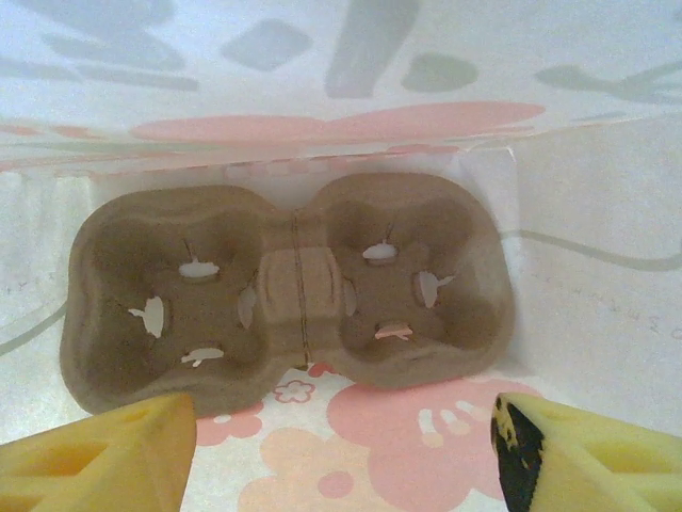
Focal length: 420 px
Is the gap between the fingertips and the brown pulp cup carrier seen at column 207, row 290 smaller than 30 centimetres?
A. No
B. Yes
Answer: B
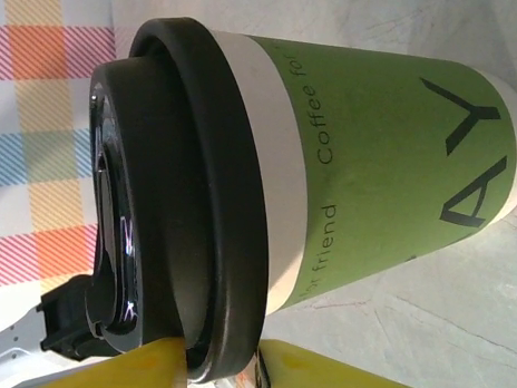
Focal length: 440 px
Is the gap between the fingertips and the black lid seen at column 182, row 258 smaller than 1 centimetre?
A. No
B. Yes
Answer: A
